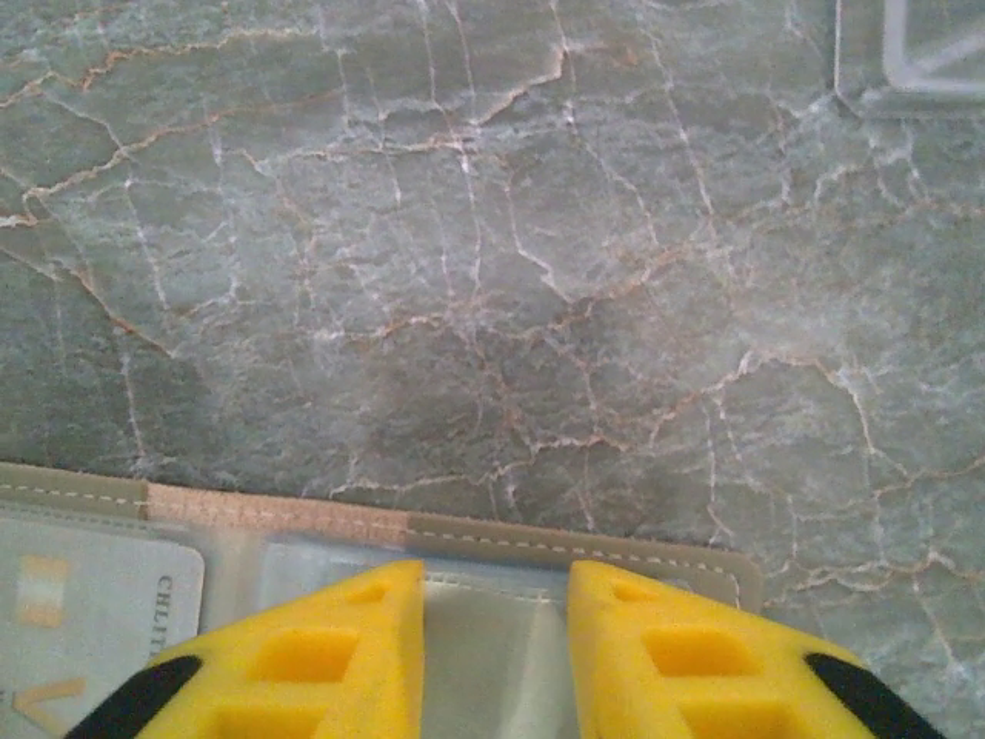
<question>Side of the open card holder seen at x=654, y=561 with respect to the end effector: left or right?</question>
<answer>right</answer>
